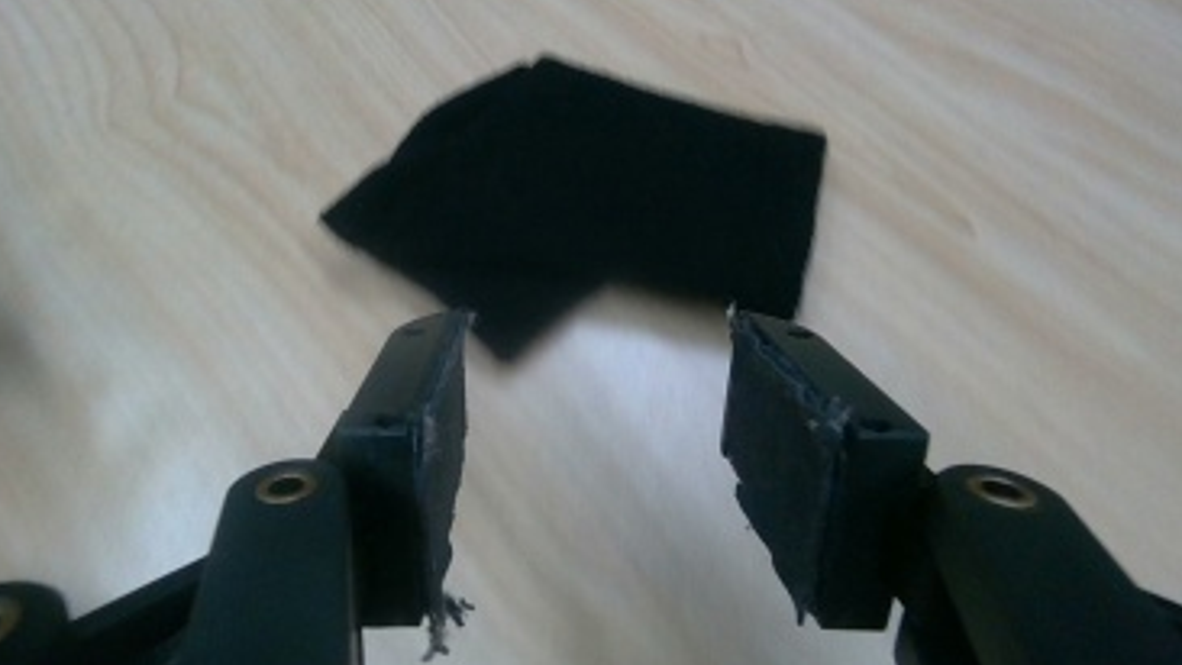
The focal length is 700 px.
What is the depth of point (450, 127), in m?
0.215
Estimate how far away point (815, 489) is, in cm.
7.6
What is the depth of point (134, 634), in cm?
6.3
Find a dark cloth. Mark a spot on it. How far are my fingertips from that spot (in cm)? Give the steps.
Where the fingertips would meet: pixel (584, 379), depth ≈ 11.2 cm
Dark cloth: pixel (566, 185), depth ≈ 20.3 cm
Forward = object depth − fingertip depth = 20.3 − 11.2 = 9.1 cm
Right of the fingertips ≈ 0.2 cm
Down from the fingertips ≈ -5.1 cm
Total distance = √(forward² + right² + down²) = √(9.1² + 0.2² + (-5.1)²) = 10.4 cm
